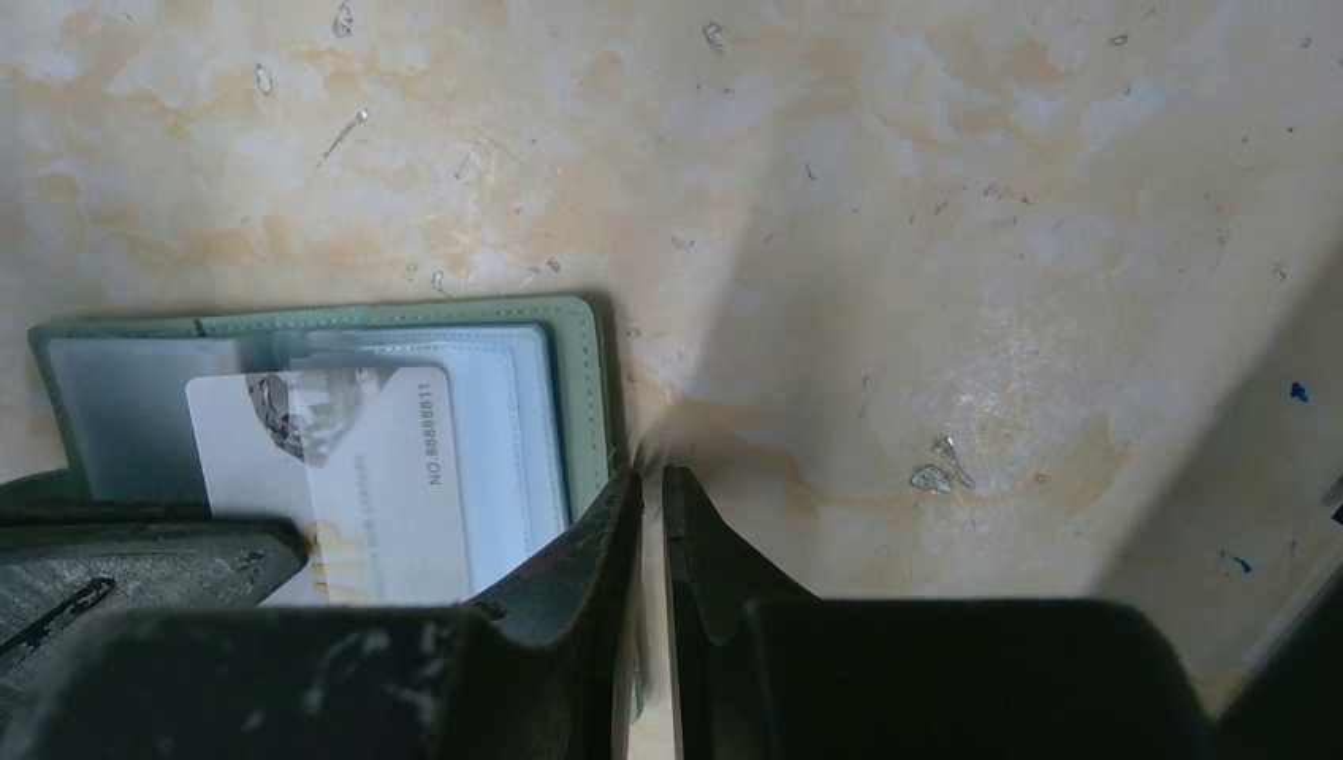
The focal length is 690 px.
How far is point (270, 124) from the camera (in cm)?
15.3
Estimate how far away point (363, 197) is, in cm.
15.2
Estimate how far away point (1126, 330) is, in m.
0.124
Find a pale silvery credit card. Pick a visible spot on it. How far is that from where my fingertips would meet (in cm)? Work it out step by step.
Where the fingertips would meet: pixel (653, 479), depth ≈ 14.9 cm
Pale silvery credit card: pixel (323, 442), depth ≈ 15.5 cm
Forward = object depth - fingertip depth = 15.5 - 14.9 = 0.6 cm
Right of the fingertips ≈ -7.5 cm
Down from the fingertips ≈ -0.7 cm
Distance = √(forward² + right² + down²) = √(0.6² + (-7.5)² + (-0.7)²) = 7.6 cm
